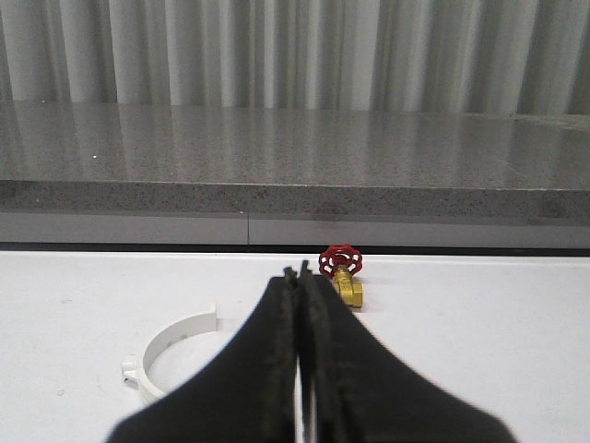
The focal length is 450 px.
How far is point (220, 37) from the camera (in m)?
1.029
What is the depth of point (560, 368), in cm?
40.2
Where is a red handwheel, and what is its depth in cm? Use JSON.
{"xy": [336, 256], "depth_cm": 52.4}
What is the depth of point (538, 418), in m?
0.346
